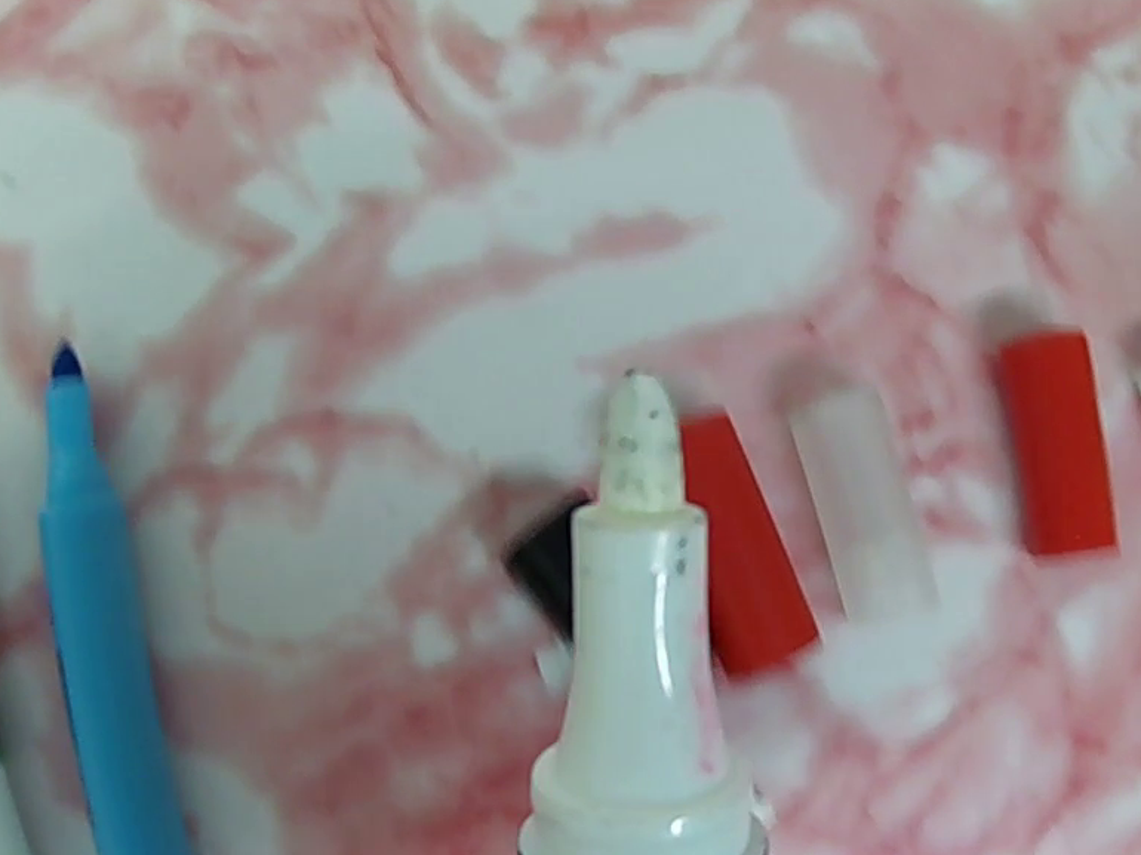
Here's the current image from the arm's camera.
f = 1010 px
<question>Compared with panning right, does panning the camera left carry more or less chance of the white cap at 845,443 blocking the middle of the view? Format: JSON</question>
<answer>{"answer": "less"}</answer>
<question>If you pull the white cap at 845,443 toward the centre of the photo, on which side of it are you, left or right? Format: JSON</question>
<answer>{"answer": "left"}</answer>
